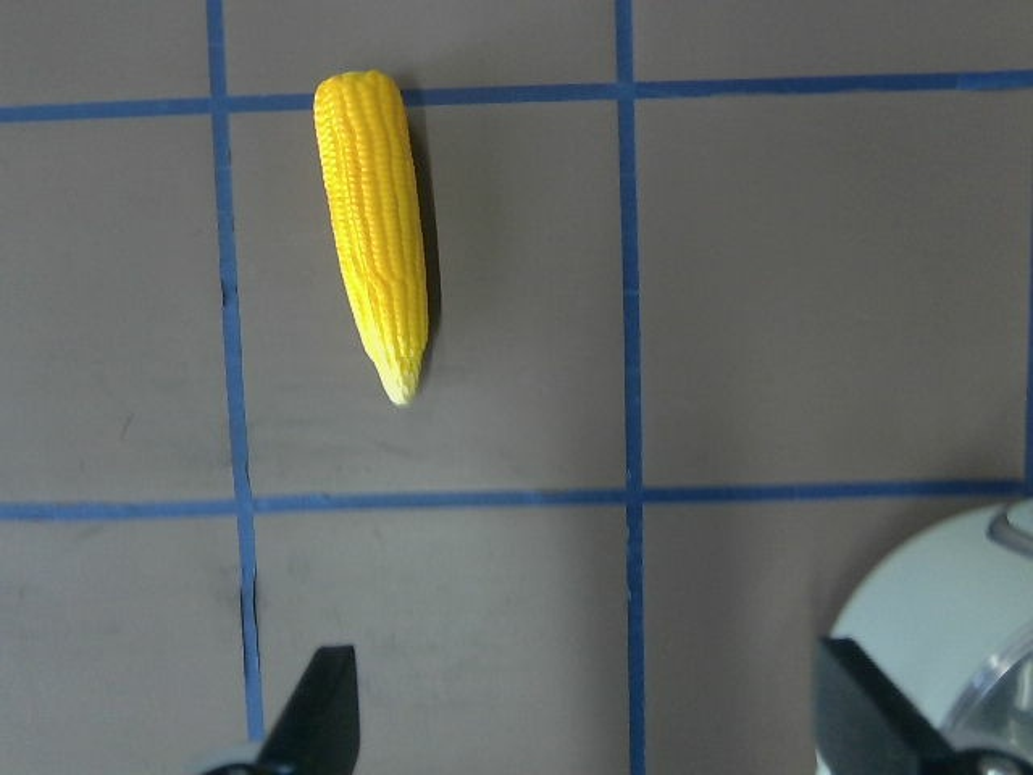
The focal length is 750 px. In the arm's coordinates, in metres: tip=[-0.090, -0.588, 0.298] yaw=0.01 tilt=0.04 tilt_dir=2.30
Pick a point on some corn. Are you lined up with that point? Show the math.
Corn: pixel (360, 112)
Where the gripper would land: (555, 448)
Error right in the image ≈ -0.102 m
Error up in the image ≈ 0.189 m
Image right, in the arm's axes = (cos(yaw), sin(yaw)) = (cos(0.01), sin(0.01)) = (1.000, 0.010)
Image up, in the arm's axes = (-sin(yaw), cos(yaw)) = (-0.010, 1.000)
Move = error right · image right + error up · image up = -0.102 · (1.000, 0.010) + 0.189 · (-0.010, 1.000) = (-0.104, 0.188) m
New position = tip + move = (-0.090, -0.588) + (-0.104, 0.188) = (-0.194, -0.400) m
Length of the move = √((-0.104)² + 0.188²) = 0.215 m
Lined up (within 0.02 m)? 0.215 ≥ 0.02, so no
